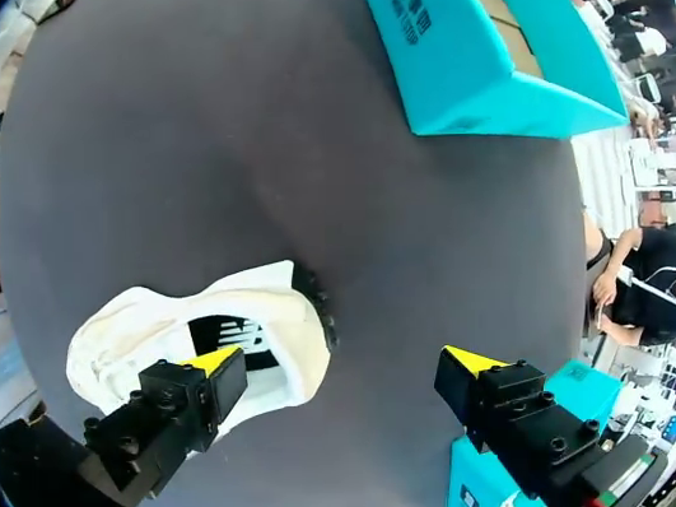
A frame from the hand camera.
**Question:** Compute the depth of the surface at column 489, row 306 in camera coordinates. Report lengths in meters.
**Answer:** 0.281 meters

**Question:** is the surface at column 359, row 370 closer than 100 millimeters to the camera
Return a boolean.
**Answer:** false

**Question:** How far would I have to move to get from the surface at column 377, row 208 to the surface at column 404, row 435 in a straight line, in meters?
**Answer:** 0.279 meters

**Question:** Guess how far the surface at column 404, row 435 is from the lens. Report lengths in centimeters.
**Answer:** 27.7 centimeters

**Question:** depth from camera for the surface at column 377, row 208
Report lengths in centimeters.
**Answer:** 24.5 centimeters

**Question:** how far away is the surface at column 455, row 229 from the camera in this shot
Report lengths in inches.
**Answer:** 10.3 inches

